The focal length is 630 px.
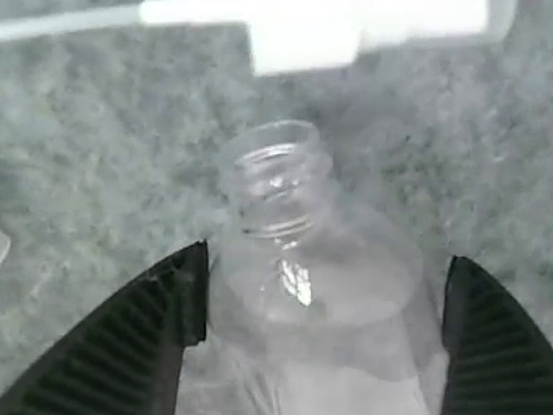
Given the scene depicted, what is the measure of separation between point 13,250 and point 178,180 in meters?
0.045

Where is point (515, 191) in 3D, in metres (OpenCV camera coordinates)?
(0.051, -0.003, 0.134)

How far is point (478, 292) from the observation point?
0.118 m

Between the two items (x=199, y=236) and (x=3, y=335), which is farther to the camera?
(x=3, y=335)

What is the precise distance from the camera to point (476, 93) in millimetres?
124

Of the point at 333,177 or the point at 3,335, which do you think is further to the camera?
the point at 3,335

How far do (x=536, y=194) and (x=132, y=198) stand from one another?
0.088 m

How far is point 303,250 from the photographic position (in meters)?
0.129

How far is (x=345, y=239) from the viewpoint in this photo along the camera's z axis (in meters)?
0.129

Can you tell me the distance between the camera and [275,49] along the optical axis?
105 mm

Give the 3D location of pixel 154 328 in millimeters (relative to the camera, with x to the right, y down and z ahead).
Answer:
(-21, 21, 109)

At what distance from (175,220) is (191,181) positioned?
0.42 inches

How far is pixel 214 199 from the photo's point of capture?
0.450 ft

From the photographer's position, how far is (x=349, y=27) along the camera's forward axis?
0.332 ft

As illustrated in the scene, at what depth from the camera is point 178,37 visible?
122 mm

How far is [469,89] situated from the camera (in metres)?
0.124

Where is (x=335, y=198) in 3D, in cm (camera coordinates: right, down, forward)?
(1.2, -0.2, 13.0)

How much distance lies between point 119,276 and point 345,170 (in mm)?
60

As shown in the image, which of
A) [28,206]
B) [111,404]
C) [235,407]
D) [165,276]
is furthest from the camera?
[235,407]

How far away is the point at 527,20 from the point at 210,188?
72mm

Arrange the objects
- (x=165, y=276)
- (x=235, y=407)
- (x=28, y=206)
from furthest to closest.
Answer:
(x=235, y=407)
(x=28, y=206)
(x=165, y=276)

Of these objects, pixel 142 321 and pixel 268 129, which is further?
pixel 268 129
